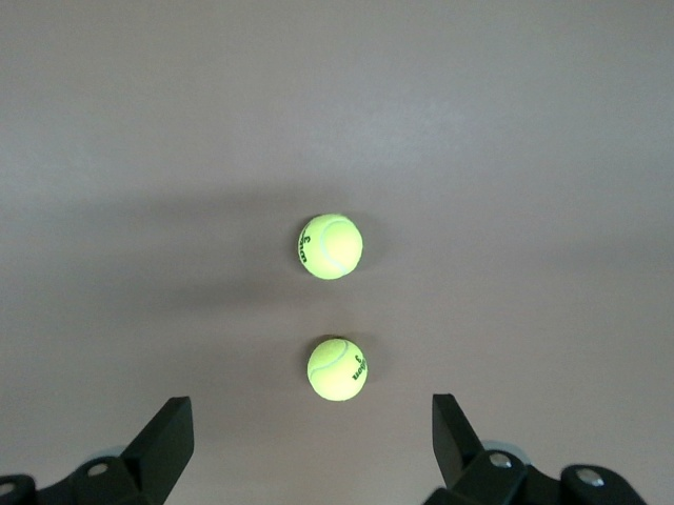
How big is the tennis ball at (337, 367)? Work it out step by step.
Physical size ≈ 6.7 cm
Edge pixels: (337, 338), (337, 400)
Size in the image = 400 - 338 = 62 px
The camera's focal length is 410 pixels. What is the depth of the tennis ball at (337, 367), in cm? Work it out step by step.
Distance from the camera = focal length × physical size / size in the image = 410 × 6.7 / 62 = 44.3 cm
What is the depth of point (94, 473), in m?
0.101
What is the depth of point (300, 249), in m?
0.426
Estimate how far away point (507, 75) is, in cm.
43.7
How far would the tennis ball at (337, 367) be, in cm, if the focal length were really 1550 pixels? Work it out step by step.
Distance from the camera = focal length × physical size / size in the image = 1550 × 6.7 / 62 = 167.5 cm
